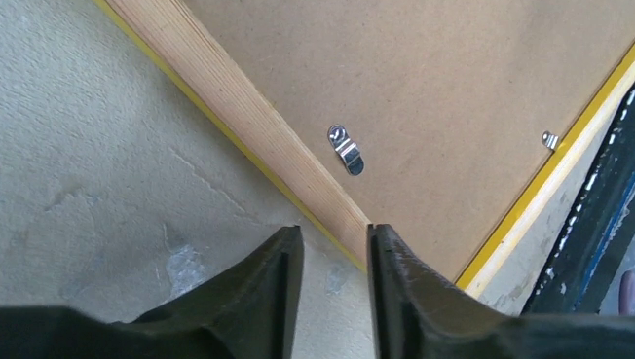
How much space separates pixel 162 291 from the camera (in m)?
0.152

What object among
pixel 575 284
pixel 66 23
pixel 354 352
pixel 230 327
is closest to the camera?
pixel 230 327

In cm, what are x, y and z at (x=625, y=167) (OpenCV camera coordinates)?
(24.6, -0.9, 30.8)

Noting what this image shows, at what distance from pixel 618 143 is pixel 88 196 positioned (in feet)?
1.122

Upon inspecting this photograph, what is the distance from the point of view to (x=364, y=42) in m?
0.156

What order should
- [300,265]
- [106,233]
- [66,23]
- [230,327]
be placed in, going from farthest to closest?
[300,265] > [106,233] > [66,23] > [230,327]

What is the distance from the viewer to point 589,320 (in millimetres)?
31

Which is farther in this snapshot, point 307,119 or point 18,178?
point 307,119

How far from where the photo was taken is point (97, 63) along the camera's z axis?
0.402 ft

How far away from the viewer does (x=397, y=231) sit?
192 millimetres

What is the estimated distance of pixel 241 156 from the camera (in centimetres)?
15.2

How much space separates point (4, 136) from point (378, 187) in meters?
0.126

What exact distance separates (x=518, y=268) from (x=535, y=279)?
0.030 meters

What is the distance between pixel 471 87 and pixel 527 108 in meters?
0.048

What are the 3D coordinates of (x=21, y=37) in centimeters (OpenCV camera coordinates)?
(-7.5, -3.7, 11.3)

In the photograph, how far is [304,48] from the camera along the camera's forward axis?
0.475 ft

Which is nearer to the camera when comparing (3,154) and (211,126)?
(3,154)

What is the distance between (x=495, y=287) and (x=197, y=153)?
0.212m

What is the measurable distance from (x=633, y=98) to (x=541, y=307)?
173mm

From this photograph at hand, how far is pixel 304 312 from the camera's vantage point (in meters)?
0.187

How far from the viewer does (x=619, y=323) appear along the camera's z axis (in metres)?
0.031

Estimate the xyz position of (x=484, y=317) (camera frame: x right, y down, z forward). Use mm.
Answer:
(29, 24, 70)

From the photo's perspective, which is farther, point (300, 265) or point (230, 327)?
point (300, 265)
